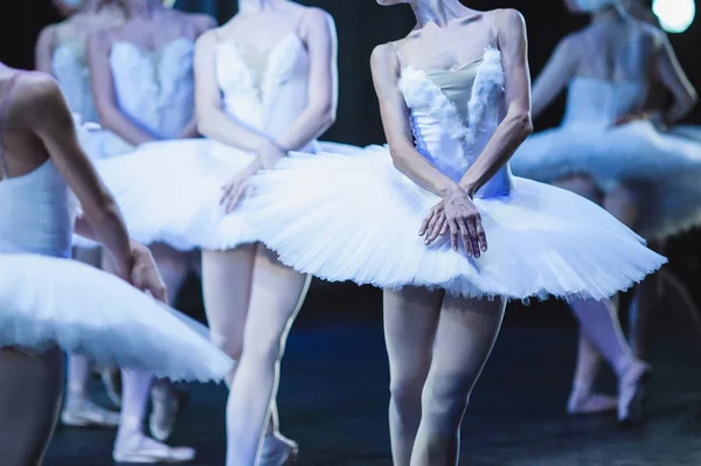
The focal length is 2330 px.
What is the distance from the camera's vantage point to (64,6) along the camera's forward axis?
9.75 meters

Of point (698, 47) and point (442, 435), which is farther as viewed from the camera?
point (698, 47)

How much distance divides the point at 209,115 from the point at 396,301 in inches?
62.1

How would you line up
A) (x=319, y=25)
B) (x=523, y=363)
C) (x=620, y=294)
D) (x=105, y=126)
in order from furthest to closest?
(x=620, y=294), (x=523, y=363), (x=105, y=126), (x=319, y=25)

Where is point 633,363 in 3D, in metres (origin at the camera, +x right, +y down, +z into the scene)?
(1.08, 0.50, 8.91)

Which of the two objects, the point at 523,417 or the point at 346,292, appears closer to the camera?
the point at 523,417

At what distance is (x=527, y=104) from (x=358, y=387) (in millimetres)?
5167

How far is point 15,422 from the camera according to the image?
379 cm

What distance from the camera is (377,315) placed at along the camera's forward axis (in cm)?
1521

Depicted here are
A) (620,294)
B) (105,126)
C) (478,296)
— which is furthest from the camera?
(620,294)

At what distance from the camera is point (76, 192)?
4008 millimetres

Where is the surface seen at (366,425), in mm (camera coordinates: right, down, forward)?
(60, 737, 8922)

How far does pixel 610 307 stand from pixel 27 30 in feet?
13.5

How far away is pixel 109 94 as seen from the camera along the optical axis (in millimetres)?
8344

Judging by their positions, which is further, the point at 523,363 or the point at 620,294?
the point at 620,294

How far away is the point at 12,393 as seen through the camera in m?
3.79

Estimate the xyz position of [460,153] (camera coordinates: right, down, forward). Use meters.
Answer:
(0.26, -0.19, 5.60)

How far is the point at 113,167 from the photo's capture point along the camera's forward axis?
7.59 m

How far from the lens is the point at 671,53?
936 centimetres

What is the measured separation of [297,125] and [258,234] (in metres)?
1.07

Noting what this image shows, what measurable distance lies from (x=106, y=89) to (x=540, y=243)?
3332 millimetres

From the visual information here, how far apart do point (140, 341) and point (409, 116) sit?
1.98 m

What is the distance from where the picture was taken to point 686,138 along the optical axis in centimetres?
972
